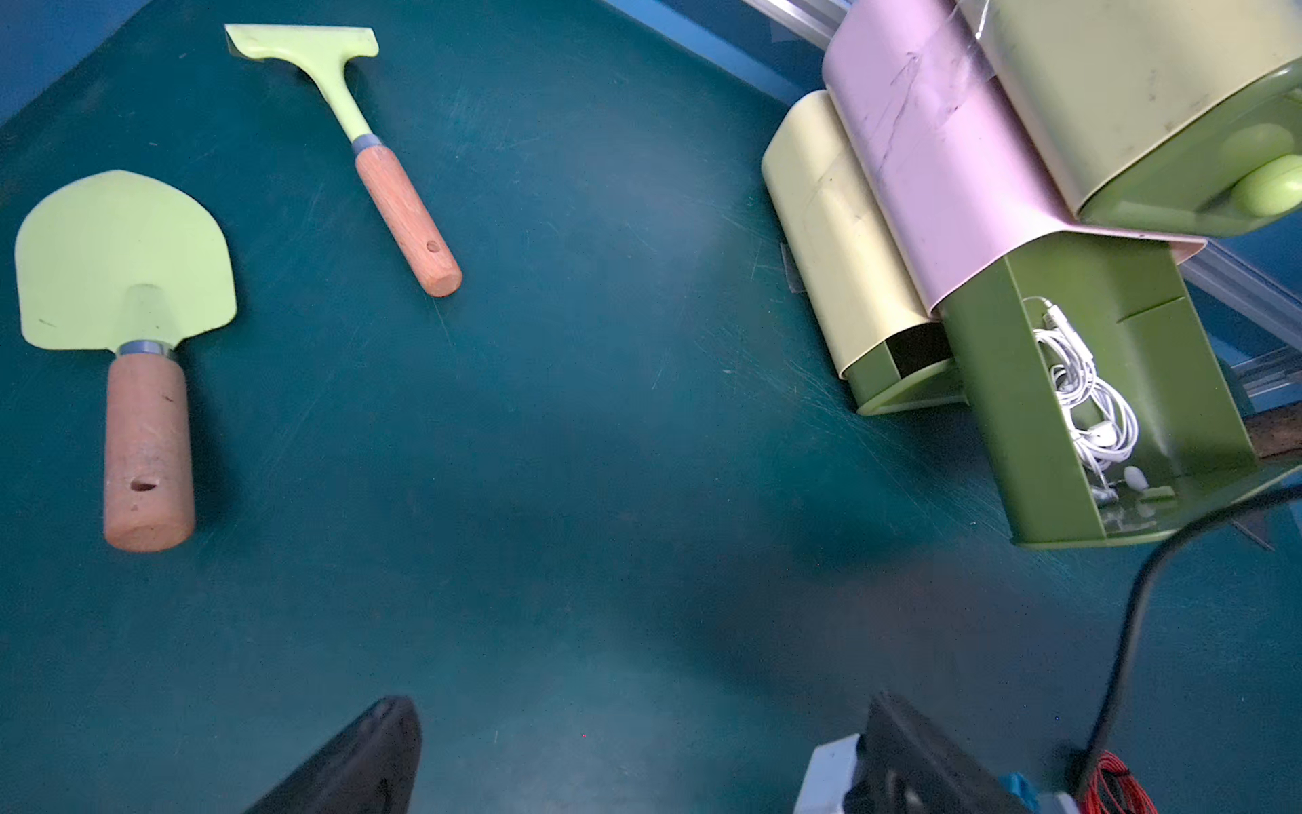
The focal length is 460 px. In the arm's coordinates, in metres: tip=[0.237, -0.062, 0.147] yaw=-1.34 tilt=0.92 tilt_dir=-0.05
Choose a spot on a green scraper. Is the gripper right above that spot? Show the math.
Green scraper: at (119, 249)
Going straight down, the gripper lands at: (547, 656)
Error right in the image ≈ -0.213 m
Error up in the image ≈ 0.166 m
Image right, in the arm's axes = (cos(yaw), sin(yaw)) = (cos(-1.34), sin(-1.34)) = (0.229, -0.973)
Image up, in the arm's axes = (-sin(yaw), cos(yaw)) = (0.973, 0.229)
Move = error right × image right + error up × image up = -0.213 × (0.229, -0.973) + 0.166 × (0.973, 0.229) = (0.113, 0.245) m
Target = tip + move = (0.237, -0.062) + (0.113, 0.245) = (0.350, 0.183) m
Length of the move = √(0.113² + 0.245²) = 0.270 m
Lined up (within 0.02 m)? 0.270 ≥ 0.02, so no
